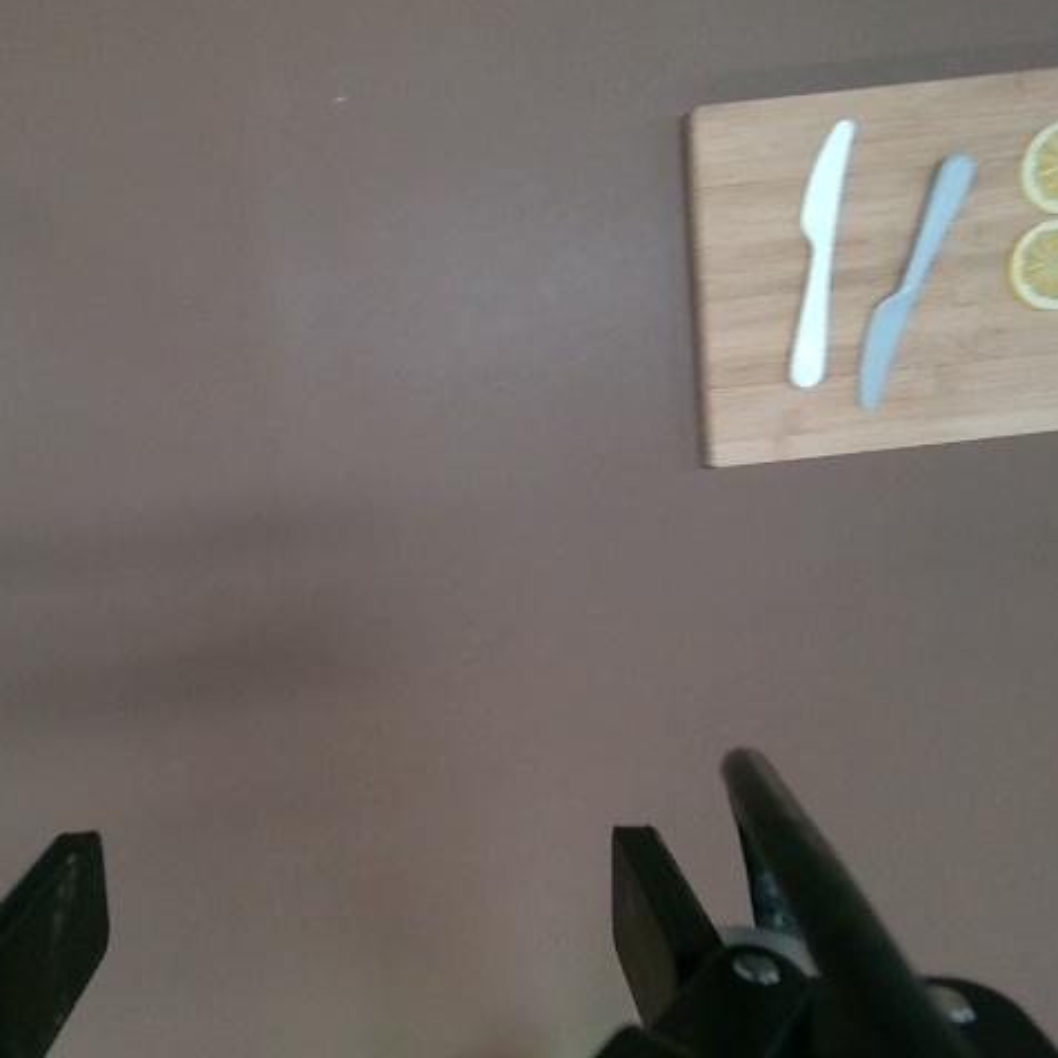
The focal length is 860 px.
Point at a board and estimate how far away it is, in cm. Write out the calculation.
Location: (983, 363)
Endpoints: (894, 87), (931, 443)
Size in the image = √((931 − 894)² + (443 − 87)²) = 358 px
Real size ≈ 23.7 cm
Distance from the camera = focal length × real size / size in the image = 860 × 23.7 / 358 = 56.9 cm
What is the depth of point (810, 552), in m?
0.619
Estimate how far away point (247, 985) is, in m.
0.664
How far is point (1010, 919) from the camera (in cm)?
67.2
